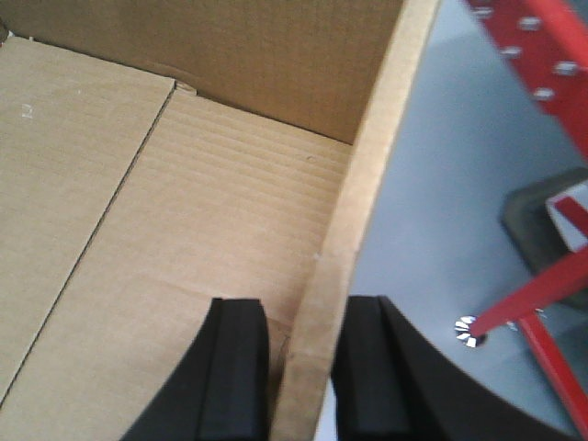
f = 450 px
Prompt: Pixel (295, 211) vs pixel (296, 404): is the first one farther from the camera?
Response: yes

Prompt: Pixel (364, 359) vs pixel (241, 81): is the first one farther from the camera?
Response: no

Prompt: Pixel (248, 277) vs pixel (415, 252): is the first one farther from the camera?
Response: no

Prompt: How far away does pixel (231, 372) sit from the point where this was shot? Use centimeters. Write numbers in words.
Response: eight centimetres

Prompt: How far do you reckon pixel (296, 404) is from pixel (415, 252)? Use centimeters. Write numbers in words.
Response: ninety-nine centimetres

